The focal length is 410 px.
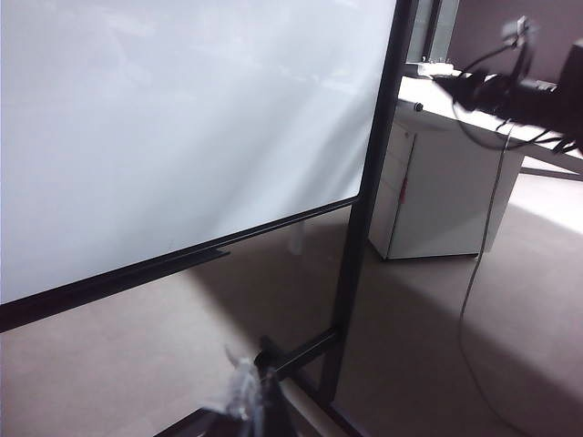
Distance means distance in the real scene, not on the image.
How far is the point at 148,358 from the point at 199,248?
88.1 centimetres

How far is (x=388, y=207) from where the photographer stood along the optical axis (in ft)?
6.143

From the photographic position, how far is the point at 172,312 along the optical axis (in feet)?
4.745

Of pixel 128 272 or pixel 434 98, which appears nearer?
pixel 128 272

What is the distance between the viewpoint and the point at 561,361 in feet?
4.709

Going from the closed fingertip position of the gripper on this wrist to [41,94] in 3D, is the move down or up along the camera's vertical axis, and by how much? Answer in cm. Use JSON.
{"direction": "up", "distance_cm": 14.5}

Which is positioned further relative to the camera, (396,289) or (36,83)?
(396,289)

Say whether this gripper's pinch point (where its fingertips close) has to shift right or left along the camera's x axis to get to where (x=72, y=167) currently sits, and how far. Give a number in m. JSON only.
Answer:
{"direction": "left", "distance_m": 0.207}

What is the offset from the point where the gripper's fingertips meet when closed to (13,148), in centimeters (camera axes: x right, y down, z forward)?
(-23.6, -9.9, 26.1)

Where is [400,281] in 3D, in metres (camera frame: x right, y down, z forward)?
(0.434, 0.267, 1.776)

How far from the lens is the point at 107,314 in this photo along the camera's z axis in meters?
1.409

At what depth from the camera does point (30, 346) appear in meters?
1.251

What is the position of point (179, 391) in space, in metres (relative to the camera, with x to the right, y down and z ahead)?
(-0.336, 0.485, 1.169)

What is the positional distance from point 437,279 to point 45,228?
168.0cm

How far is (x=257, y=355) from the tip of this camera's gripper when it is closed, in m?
1.260

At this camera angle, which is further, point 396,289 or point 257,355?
point 396,289

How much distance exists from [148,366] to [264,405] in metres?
1.295

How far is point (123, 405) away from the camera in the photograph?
3.650 feet

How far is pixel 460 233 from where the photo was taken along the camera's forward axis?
1986 millimetres

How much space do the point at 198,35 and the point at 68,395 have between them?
1.087 m

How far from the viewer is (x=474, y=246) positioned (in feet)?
6.733

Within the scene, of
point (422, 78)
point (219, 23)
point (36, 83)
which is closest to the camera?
point (36, 83)

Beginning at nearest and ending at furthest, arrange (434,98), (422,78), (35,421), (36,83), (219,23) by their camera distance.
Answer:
(36,83) < (219,23) < (35,421) < (434,98) < (422,78)

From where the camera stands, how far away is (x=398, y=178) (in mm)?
1779

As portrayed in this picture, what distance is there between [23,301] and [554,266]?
220.0 cm

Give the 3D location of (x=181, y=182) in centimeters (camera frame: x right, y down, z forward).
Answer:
(-13.8, -4.4, 48.7)

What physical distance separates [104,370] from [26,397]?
0.195 metres
